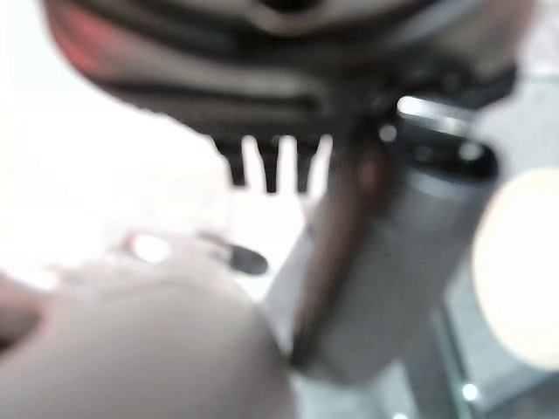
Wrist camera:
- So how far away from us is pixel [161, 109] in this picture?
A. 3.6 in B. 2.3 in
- B.
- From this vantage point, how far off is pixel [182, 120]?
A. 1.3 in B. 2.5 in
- B.
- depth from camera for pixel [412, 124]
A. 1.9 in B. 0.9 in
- A.
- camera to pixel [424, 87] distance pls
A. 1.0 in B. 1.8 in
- B.
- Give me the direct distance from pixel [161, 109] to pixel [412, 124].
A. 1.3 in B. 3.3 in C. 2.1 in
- C.
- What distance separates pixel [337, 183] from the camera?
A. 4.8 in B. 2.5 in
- B.
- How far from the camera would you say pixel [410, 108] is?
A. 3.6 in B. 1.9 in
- B.
